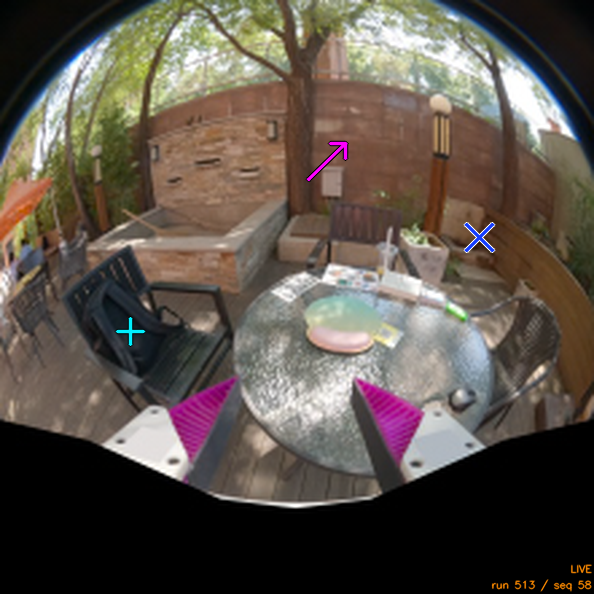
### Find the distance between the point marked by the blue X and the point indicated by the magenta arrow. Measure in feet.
Approx. 8.7ft.

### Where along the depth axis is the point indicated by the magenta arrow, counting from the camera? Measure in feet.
Approx. 9.5ft.

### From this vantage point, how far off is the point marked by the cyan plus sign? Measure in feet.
Approx. 2.7ft.

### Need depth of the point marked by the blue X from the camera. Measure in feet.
Approx. 9.5ft.

